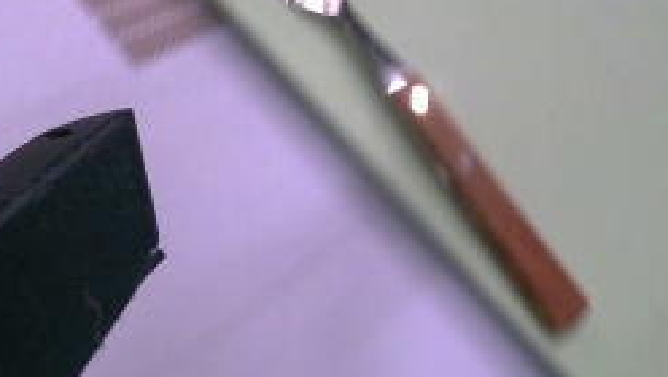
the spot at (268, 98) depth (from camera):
0.21 meters
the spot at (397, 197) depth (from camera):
0.19 meters
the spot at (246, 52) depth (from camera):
0.22 meters
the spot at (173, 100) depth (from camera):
0.20 meters
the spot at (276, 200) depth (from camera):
0.19 meters
